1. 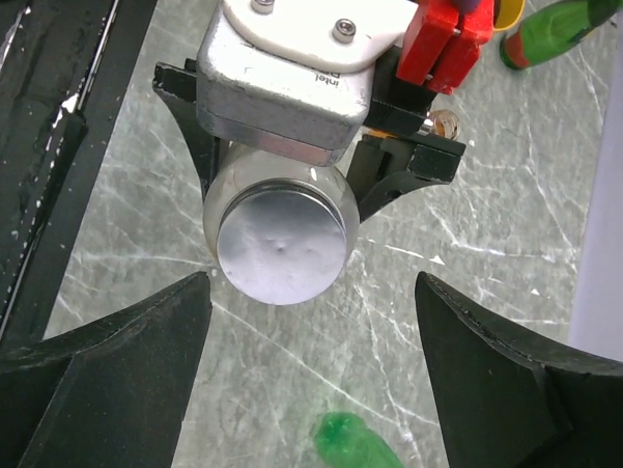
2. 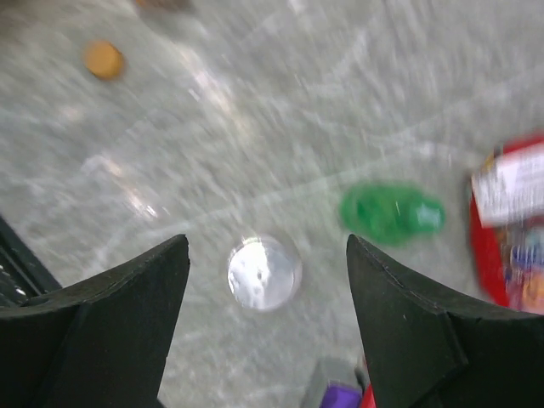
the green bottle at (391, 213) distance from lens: 15.5 inches
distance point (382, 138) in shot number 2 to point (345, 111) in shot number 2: 2.1 inches
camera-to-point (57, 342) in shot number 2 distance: 2.5 inches
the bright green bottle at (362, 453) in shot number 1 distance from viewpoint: 15.7 inches
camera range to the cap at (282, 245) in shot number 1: 6.6 inches
